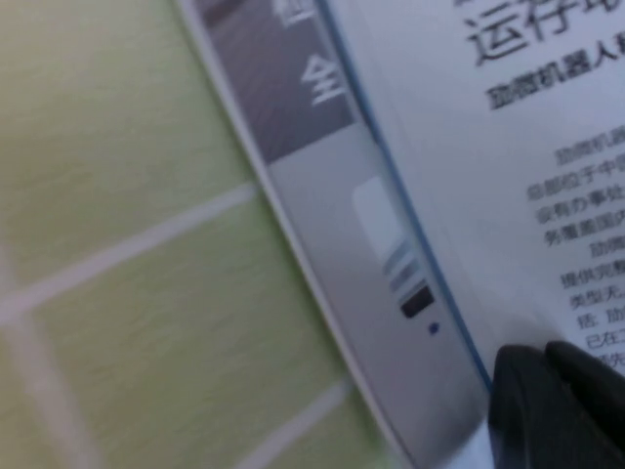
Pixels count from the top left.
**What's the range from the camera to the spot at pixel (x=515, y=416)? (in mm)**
Somewhere near 96 mm.

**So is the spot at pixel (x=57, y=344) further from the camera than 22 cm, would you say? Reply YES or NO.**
NO

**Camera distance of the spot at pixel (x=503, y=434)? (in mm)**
105 mm, roughly.

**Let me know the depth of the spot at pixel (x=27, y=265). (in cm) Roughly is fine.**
It's 10 cm away.

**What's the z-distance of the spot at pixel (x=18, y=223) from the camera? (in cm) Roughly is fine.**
Its depth is about 10 cm.

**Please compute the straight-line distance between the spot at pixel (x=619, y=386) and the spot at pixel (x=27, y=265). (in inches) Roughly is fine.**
I get 4 in.

